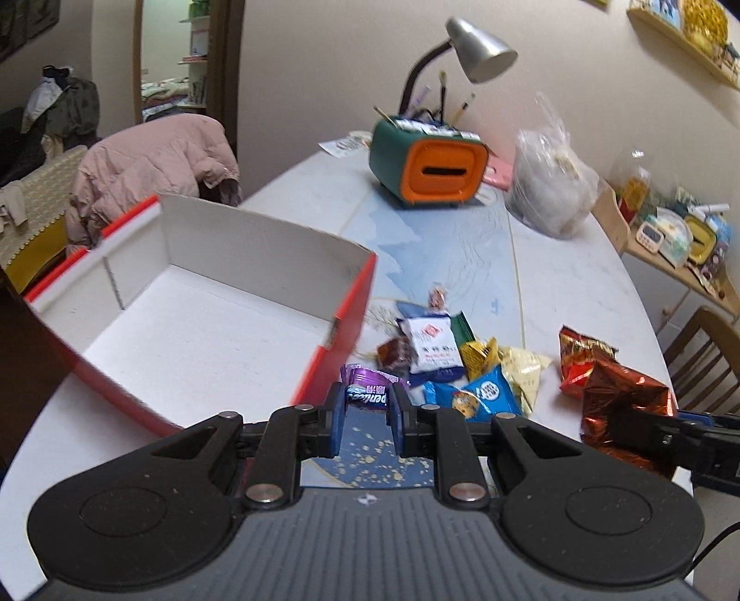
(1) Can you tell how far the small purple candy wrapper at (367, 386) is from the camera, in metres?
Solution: 0.143
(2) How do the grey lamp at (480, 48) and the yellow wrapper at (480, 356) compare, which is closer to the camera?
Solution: yellow wrapper
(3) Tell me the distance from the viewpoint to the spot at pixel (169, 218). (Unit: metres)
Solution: 0.360
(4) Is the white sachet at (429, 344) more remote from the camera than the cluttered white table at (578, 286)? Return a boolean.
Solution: false
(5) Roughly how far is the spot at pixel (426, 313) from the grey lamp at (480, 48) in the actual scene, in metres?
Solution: 0.593
